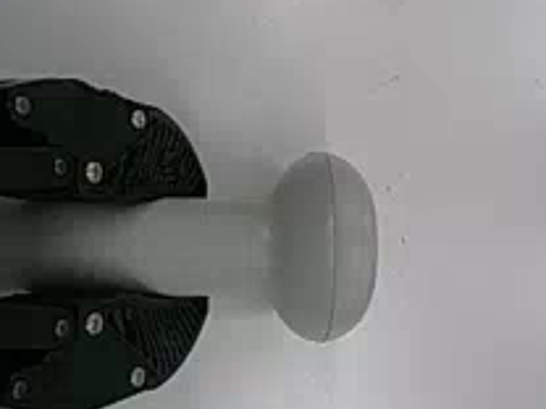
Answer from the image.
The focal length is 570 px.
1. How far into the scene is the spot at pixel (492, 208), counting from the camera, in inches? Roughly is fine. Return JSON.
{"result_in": 14}
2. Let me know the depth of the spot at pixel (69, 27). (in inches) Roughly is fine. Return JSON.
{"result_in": 9}
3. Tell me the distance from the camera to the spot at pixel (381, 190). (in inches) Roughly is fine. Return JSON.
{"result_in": 12}
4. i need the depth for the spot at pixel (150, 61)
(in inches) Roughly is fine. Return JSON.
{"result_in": 9}
